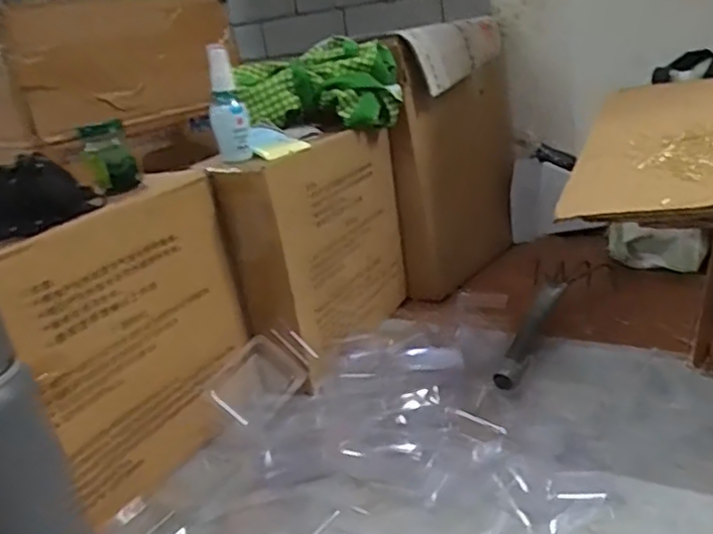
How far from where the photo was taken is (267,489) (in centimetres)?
61.9

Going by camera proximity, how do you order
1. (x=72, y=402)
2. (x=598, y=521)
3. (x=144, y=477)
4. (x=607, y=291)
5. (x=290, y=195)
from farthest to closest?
(x=607, y=291) > (x=290, y=195) > (x=144, y=477) > (x=72, y=402) > (x=598, y=521)

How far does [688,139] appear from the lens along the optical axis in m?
0.623

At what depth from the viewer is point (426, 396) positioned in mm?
640

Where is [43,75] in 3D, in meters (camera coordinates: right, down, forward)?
(-0.369, -0.228, 0.791)

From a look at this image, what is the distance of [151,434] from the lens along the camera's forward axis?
641mm

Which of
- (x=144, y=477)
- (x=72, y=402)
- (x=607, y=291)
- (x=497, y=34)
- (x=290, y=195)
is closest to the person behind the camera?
(x=72, y=402)

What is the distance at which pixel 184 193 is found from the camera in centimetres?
67.7

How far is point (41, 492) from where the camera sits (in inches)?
18.43

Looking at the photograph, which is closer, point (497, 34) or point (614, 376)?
point (614, 376)

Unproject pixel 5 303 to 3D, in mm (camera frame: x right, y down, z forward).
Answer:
(-263, 28, 504)

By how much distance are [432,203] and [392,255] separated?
3.75 inches

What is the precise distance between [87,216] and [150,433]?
217mm

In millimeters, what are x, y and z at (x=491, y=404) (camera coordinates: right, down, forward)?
(142, 145, 671)

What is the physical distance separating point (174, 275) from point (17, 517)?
0.855 ft

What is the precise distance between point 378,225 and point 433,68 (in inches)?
8.95

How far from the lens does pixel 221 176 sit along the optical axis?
0.698 m

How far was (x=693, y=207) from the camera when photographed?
1.671 feet

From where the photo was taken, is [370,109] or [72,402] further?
[370,109]

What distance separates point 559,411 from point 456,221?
0.402m

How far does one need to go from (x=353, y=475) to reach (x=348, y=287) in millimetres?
278

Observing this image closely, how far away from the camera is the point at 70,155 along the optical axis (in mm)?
785

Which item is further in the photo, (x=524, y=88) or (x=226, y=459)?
(x=524, y=88)
